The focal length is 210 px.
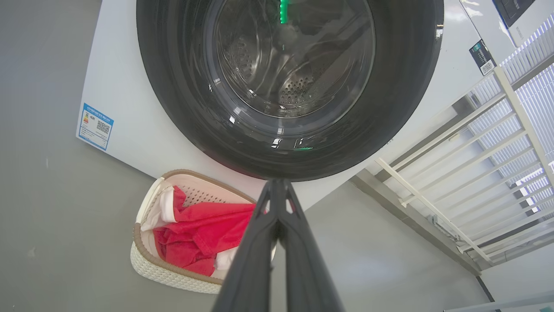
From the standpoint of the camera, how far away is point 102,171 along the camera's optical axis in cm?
49.3

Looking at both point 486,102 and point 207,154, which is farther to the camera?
point 486,102

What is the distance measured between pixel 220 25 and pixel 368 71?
0.269 meters

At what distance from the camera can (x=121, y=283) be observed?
0.378 metres

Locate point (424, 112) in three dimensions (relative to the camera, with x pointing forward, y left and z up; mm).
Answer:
(411, -291, 74)

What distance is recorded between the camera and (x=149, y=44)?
33.3cm

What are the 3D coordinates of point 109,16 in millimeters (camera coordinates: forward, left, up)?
(337, 281, 224)

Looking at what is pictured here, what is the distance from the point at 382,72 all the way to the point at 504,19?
0.218 metres

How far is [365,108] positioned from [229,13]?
29.2 centimetres

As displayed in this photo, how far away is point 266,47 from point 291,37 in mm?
51

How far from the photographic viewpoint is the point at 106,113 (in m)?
0.446

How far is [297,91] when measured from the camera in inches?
16.98

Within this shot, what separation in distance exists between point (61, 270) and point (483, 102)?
1.750 meters

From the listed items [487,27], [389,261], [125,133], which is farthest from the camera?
[389,261]

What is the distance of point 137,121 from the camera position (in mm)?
452

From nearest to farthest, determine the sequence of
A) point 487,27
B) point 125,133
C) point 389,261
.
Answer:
point 487,27, point 125,133, point 389,261

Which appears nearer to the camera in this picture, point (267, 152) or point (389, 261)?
point (267, 152)

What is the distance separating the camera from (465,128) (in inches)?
48.34

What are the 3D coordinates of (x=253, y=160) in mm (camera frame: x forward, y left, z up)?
(447, 50, -23)

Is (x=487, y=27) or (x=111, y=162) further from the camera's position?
(x=111, y=162)

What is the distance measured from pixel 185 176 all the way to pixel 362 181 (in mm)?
1233

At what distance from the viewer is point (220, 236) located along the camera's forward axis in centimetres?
45.4

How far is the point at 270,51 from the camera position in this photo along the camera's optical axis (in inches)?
15.60
